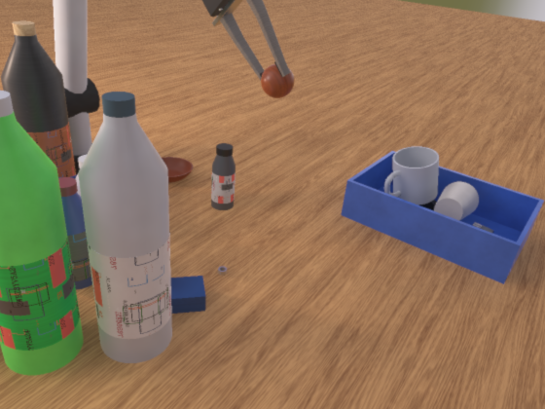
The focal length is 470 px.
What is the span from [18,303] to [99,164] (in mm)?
173

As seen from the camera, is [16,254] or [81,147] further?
[81,147]

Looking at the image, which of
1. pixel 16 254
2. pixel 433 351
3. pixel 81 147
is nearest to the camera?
pixel 16 254

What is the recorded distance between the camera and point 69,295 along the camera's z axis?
20.47 inches

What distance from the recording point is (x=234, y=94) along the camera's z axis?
1.510m

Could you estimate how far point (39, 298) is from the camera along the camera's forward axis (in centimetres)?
48.4

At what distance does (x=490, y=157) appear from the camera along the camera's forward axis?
123.2 cm

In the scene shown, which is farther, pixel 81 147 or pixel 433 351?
pixel 81 147

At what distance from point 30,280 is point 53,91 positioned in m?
0.372

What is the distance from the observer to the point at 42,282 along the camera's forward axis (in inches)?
18.84

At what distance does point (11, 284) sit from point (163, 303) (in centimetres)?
16.0

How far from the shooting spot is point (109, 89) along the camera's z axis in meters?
1.454

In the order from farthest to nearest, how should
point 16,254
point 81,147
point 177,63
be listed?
1. point 177,63
2. point 81,147
3. point 16,254

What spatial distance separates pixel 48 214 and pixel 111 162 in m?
0.085

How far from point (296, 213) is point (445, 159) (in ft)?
1.671

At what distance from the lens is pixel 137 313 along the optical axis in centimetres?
52.1

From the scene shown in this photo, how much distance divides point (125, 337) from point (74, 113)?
0.537 meters

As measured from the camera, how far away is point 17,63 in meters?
0.695

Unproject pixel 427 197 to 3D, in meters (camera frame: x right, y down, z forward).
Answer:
(0.292, -0.014, 0.892)

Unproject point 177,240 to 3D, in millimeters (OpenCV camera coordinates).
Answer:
(-159, 59, 785)

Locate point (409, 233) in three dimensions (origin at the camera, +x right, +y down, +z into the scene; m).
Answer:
(0.240, 0.050, 0.829)

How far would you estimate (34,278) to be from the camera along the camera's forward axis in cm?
47.1
